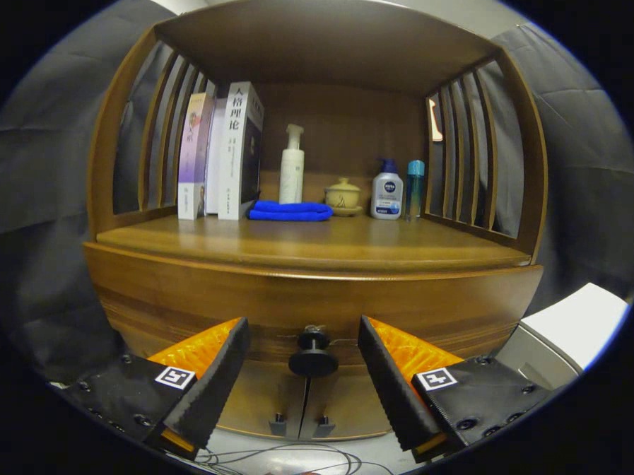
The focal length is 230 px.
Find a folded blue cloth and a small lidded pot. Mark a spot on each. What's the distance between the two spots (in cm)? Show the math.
Folded blue cloth: at (290, 211), depth ≈ 36.5 cm
Small lidded pot: at (343, 196), depth ≈ 42.6 cm
Gap in the image plane ≈ 10.1 cm
Depth gap = 42.6 - 36.5 = 6.1 cm
Straight-line distance = √(gap in the image plane² + depth gap²) = √(10.1² + 6.1²) = 11.8 cm
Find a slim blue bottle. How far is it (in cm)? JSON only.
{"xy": [415, 186], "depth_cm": 42.6}
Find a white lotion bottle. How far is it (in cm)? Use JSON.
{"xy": [387, 192], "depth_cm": 42.8}
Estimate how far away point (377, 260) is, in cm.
19.5
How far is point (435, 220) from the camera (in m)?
0.44
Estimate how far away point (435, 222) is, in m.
0.44
